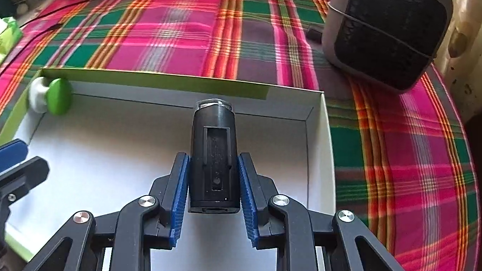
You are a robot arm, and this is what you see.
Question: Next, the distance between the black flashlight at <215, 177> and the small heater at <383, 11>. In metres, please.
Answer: About 0.174 metres, straight-line.

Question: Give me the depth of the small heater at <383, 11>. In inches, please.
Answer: The depth is 4.8 inches.

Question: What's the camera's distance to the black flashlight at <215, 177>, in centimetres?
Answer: Roughly 10.5 centimetres.

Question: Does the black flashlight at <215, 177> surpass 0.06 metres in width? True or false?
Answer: false

